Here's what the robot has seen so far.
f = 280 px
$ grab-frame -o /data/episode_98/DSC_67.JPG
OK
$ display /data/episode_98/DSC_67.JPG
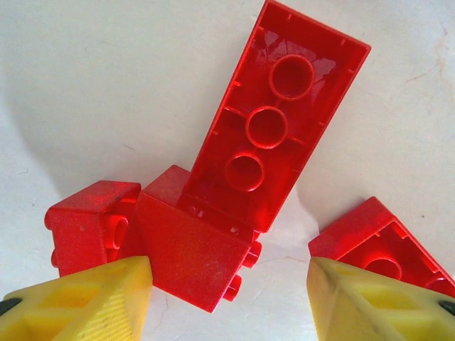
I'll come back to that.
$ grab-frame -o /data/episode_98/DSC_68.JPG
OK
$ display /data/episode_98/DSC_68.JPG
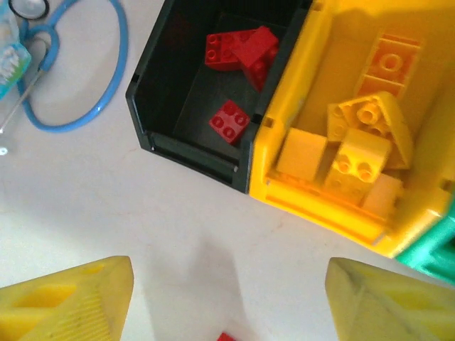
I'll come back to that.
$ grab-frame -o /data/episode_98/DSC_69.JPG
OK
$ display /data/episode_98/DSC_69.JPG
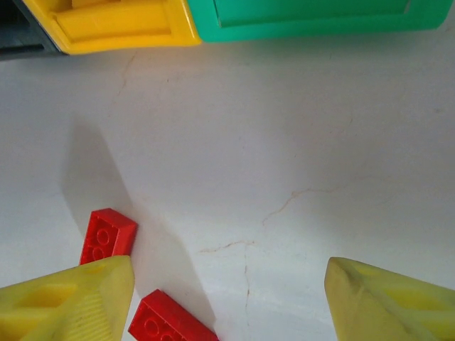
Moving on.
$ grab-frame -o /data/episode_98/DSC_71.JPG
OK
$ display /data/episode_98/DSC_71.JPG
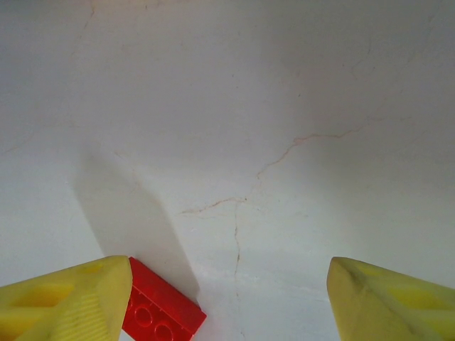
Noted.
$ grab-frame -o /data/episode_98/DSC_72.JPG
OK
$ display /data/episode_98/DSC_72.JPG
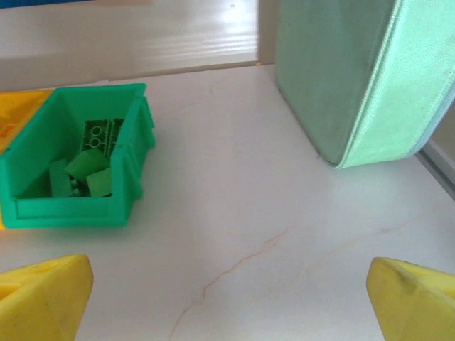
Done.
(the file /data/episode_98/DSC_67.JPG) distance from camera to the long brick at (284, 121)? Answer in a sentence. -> The long brick at (284, 121) lies at roughly 8.4 cm from the camera.
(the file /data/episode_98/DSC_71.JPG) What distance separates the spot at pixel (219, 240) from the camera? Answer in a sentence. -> Looking through the camera, the spot at pixel (219, 240) is about 16.9 cm away.
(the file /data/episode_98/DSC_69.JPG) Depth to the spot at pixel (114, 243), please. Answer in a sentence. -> Seen from the camera, the spot at pixel (114, 243) lies at a depth of 21.7 cm.
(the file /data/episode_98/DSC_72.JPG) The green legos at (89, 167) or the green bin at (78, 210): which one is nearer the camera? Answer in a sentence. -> Of the green legos at (89, 167) and the green bin at (78, 210), the lower depth value goes to the green bin.
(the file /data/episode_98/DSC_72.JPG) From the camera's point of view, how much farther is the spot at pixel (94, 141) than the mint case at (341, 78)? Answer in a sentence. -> The spot at pixel (94, 141) is more remote from the camera than the mint case at (341, 78) by 5.9 cm.
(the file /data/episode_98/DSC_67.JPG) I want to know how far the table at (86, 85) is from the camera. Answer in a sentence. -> The distance from the camera to the table at (86, 85) is 11.2 cm.
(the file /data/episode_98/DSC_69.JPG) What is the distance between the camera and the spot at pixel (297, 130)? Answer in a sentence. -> The distance between the camera and the spot at pixel (297, 130) comes out to 17.5 cm.
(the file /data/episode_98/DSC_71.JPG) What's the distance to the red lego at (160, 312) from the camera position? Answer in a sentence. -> Looking through the camera, the red lego at (160, 312) is about 16.4 cm away.
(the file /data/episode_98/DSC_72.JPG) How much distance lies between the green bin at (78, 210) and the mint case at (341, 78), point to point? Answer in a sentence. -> In the real scene, the green bin at (78, 210) and the mint case at (341, 78) are separated by 29.2 cm, point to point.
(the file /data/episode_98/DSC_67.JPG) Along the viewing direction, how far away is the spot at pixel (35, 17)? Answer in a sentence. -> Seen from the camera, the spot at pixel (35, 17) lies at a depth of 10.8 cm.
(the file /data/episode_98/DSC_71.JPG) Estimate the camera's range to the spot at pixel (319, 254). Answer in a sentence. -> Looking through the camera, the spot at pixel (319, 254) is about 15.0 cm away.
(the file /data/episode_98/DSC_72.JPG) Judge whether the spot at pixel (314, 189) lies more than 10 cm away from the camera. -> Yes.
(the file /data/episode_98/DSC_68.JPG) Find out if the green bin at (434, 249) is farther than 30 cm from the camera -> No.
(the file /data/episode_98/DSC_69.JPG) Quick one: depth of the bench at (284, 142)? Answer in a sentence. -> The depth of the bench at (284, 142) is 17.8 cm.
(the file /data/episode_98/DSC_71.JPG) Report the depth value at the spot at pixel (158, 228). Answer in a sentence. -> In camera coordinates, the spot at pixel (158, 228) has a depth of 18.3 cm.
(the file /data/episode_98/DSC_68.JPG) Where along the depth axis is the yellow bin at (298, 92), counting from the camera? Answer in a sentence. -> The range from the camera to the yellow bin at (298, 92) is 21.3 cm.
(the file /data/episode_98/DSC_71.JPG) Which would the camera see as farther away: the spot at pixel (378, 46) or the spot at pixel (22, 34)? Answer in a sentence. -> Between the spot at pixel (378, 46) and the spot at pixel (22, 34), the more distant from the lens is the spot at pixel (22, 34).
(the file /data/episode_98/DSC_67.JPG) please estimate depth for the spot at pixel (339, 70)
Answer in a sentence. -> The distance from the camera to the spot at pixel (339, 70) is 8.0 cm.
